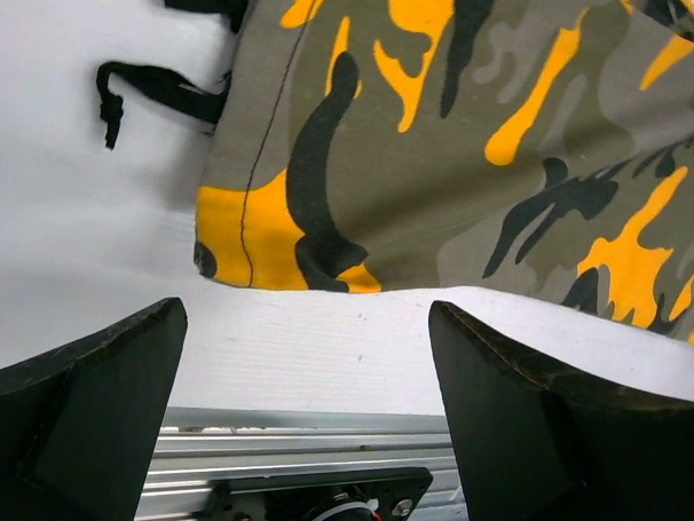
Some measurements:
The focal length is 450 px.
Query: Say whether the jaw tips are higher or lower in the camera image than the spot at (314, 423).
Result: higher
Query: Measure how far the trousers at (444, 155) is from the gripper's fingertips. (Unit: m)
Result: 0.127 m
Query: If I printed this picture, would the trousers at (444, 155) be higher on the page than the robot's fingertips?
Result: yes
